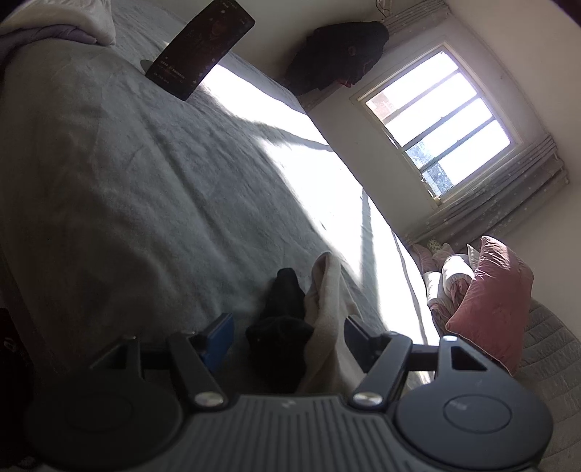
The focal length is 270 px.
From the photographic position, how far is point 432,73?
83.72 inches

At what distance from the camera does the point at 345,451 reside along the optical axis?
4.4 cm

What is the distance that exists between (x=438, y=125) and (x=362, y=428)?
10.094ft

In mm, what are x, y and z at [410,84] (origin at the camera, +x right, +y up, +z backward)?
(1298, 1822, -2254)

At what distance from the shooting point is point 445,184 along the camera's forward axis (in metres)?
2.484

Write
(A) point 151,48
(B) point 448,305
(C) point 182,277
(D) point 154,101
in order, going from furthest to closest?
(B) point 448,305 → (A) point 151,48 → (D) point 154,101 → (C) point 182,277

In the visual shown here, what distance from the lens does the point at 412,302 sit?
784mm

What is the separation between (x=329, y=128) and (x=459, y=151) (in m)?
1.427

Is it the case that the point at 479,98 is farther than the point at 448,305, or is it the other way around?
the point at 479,98

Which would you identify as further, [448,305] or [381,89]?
[381,89]

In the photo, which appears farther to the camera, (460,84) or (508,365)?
(460,84)

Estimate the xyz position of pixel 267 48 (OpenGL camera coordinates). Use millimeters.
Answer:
(-171, 1716, -1755)

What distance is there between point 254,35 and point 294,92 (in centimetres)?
72.8

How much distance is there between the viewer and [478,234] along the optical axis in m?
2.216

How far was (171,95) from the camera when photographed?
0.276 meters

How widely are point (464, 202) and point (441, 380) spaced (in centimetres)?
271.7

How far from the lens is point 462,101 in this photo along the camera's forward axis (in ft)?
6.954

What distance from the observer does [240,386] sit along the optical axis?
0.443 feet

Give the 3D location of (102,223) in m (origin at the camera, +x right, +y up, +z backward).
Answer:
(-0.100, 0.017, -0.121)

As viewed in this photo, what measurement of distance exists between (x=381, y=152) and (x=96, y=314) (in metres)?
2.798

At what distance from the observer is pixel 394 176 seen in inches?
98.84

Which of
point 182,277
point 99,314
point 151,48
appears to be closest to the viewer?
point 99,314

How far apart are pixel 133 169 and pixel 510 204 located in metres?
3.031
